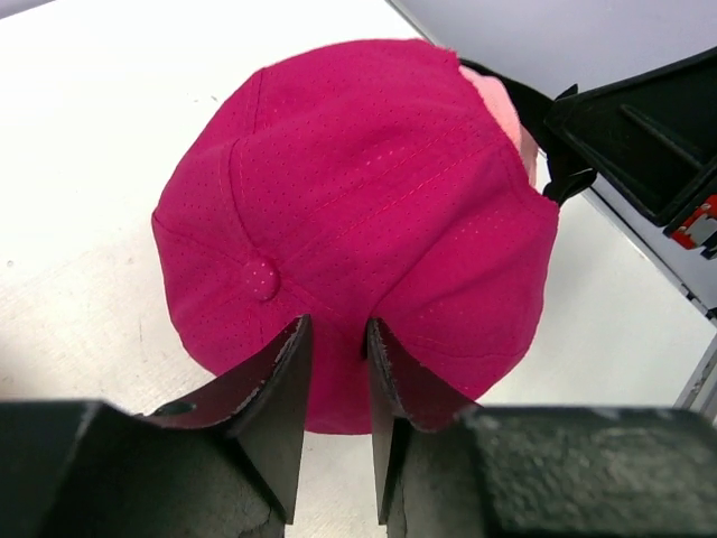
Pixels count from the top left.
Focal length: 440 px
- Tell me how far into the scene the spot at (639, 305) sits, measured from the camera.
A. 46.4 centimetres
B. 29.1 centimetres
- A. 46.4 centimetres
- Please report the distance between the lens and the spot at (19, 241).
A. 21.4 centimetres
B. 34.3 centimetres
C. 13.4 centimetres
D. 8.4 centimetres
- B. 34.3 centimetres
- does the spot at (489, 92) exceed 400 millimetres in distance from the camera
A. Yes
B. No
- B. No
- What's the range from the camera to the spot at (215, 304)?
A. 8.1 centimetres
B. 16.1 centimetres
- B. 16.1 centimetres
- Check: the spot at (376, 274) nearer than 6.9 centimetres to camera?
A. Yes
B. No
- B. No
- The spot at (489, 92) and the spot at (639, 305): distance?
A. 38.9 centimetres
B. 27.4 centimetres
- A. 38.9 centimetres
